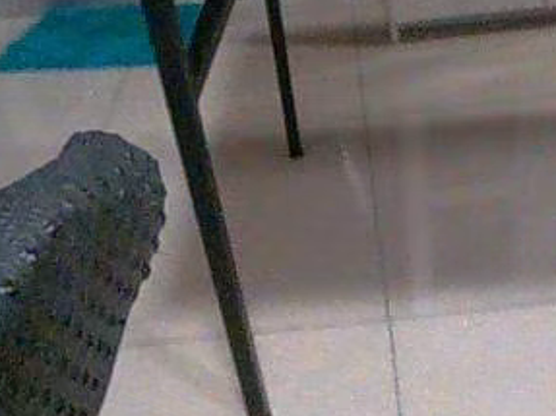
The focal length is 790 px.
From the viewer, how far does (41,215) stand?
77 millimetres

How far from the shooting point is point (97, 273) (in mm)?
86

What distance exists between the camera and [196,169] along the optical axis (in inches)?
31.77

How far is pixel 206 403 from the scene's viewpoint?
107.0cm

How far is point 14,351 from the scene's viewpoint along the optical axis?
0.07 meters

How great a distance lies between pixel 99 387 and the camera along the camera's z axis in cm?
8.8

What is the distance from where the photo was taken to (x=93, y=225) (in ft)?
0.28

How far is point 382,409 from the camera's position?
3.350 ft

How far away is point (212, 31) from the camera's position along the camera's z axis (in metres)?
0.83

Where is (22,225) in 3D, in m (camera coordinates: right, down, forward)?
(-0.023, 0.001, 0.075)
